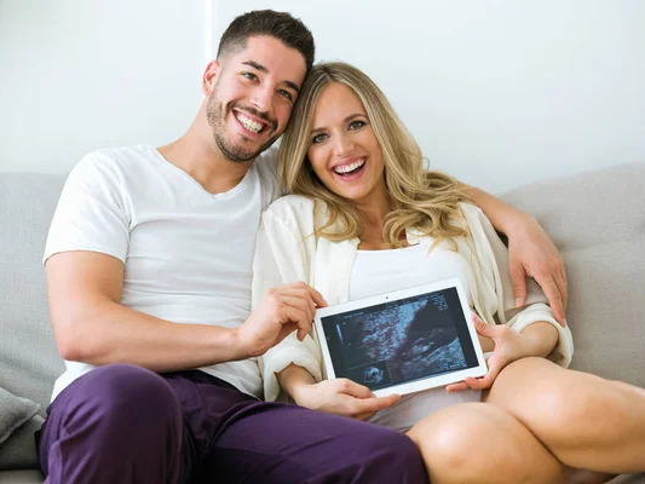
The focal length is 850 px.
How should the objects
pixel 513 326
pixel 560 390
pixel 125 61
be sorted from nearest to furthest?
1. pixel 560 390
2. pixel 513 326
3. pixel 125 61

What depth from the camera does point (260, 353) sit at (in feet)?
4.81

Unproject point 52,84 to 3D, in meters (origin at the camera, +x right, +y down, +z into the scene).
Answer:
(-0.66, -0.39, 2.08)

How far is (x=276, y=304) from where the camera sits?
1.42m

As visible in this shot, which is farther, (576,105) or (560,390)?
(576,105)

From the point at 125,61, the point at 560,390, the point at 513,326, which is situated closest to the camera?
the point at 560,390

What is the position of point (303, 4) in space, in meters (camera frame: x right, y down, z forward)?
(-0.05, -0.63, 2.23)

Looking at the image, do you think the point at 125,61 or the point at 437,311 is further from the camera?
the point at 125,61

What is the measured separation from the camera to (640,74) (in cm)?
239

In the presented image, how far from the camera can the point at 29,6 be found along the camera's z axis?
6.78ft

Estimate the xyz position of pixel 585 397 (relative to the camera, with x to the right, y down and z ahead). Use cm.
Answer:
(39, 23, 125)

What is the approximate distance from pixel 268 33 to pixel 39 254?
657 millimetres

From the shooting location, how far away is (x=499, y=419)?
1294 mm

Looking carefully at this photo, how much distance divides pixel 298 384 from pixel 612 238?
30.3 inches

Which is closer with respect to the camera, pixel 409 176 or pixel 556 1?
pixel 409 176

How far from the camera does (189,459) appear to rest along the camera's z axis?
1.30 meters

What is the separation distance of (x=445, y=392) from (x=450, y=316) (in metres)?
0.15

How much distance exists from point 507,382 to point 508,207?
1.67 ft

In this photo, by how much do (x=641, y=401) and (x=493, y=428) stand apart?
0.73 feet

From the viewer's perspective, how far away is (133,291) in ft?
5.20

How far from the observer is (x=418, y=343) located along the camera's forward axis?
1495mm

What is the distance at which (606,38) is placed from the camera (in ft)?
7.77

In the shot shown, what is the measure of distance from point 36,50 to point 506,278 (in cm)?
125
